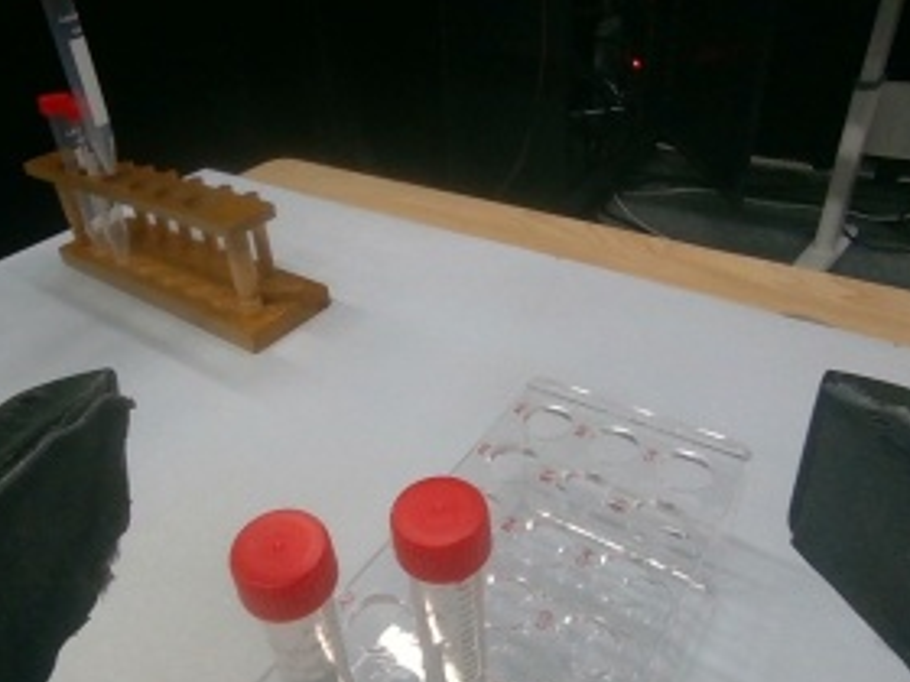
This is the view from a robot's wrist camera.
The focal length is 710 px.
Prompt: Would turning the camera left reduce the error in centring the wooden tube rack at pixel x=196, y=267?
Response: yes

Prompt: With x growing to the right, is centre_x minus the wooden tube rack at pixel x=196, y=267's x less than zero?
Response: no

